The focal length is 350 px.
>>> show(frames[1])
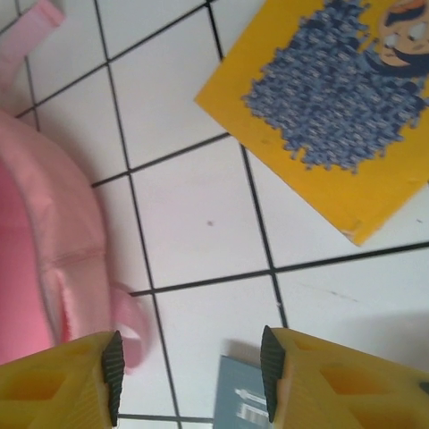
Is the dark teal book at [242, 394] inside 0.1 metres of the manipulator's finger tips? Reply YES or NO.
NO
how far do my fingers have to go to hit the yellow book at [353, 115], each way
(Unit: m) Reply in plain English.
0.093 metres right, 0.036 metres up and 0.136 metres forward, relative to the hand.
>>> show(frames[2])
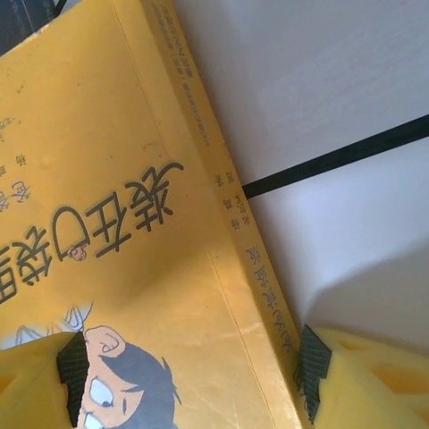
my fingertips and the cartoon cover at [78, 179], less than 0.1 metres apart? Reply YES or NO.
YES
